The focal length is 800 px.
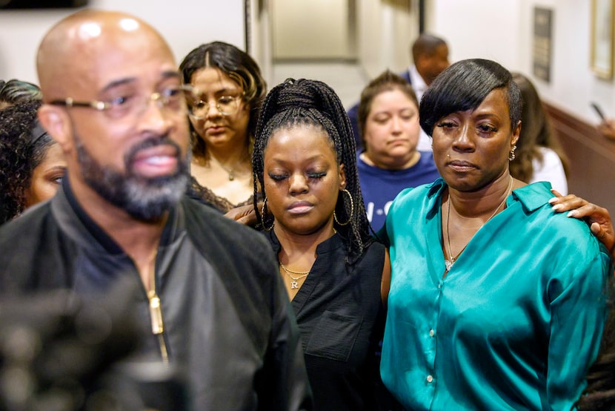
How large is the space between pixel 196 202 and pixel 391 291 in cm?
70

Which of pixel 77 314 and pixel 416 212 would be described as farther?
pixel 416 212

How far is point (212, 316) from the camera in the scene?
1.19m

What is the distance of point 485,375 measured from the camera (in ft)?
5.57

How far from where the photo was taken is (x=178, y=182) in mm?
1137

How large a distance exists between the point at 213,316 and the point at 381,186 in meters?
1.67

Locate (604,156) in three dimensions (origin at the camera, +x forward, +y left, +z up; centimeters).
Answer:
(568, -212, 35)

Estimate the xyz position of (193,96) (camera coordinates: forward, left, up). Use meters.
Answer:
(1.24, 0.18, 0.17)

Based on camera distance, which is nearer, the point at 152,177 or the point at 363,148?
the point at 152,177

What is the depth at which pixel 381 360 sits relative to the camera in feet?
6.24

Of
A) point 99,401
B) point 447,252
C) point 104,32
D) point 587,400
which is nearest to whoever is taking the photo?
point 99,401

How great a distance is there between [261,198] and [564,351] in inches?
35.5

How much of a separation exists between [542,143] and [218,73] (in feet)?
5.04

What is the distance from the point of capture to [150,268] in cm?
117

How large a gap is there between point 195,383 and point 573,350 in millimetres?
833

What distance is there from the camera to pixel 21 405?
0.79m

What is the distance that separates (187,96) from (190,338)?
1.21 ft

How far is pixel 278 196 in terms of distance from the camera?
191 centimetres

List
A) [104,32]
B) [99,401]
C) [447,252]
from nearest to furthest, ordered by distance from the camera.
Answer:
[99,401] → [104,32] → [447,252]

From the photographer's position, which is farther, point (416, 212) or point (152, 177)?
point (416, 212)

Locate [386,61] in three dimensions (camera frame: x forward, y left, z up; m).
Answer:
(9.76, -0.96, 1.75)

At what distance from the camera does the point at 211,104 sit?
2.50 m

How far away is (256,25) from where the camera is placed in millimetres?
3902
